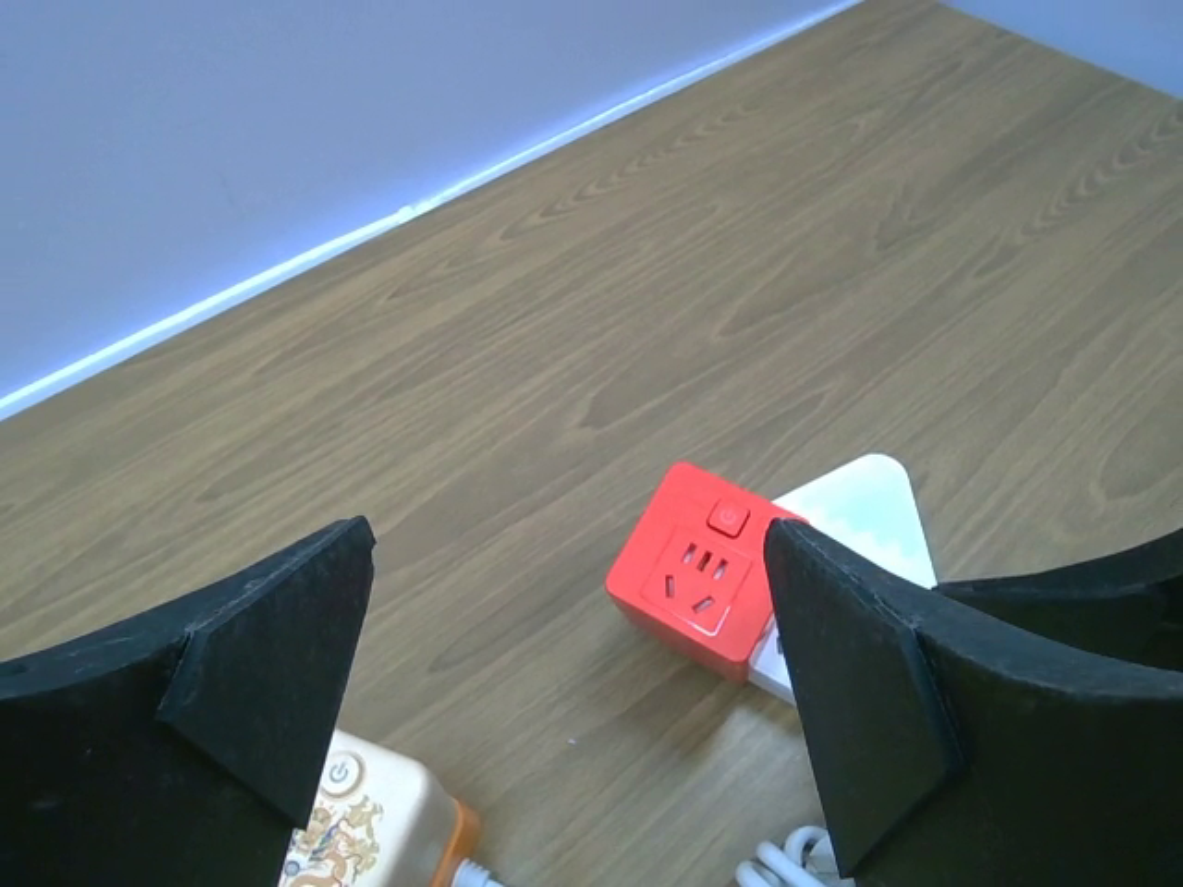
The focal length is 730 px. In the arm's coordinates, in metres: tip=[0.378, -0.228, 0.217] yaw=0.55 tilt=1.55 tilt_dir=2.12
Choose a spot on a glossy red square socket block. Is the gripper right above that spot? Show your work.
Glossy red square socket block: at (688, 577)
Where the gripper would land: (619, 781)
Gap right in the picture ~ 0.031 m
Gap up in the picture ~ 0.050 m
Picture right, in the arm's axes = (cos(yaw), sin(yaw)) = (cos(0.55), sin(0.55)) = (0.853, 0.523)
Picture up, in the arm's axes = (-sin(yaw), cos(yaw)) = (-0.523, 0.853)
Move = gap right * picture right + gap up * picture up = 0.031 * (0.853, 0.523) + 0.050 * (-0.523, 0.853) = (0.000, 0.059) m
New position = tip + move = (0.378, -0.228) + (0.000, 0.059) = (0.378, -0.169) m
Length of the move = sqrt(0.000**2 + 0.059**2) = 0.059 m
Lined up (within 0.02 m)? 0.059 >= 0.02, so no
